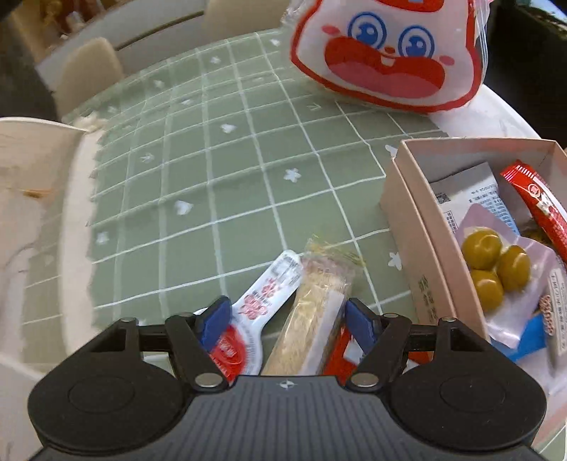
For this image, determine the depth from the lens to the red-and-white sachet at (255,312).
0.162 m

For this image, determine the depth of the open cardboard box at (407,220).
0.157 m

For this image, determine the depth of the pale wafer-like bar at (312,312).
0.149 m

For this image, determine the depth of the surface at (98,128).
0.324 m

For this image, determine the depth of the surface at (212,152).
0.251 m

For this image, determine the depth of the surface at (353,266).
0.179 m

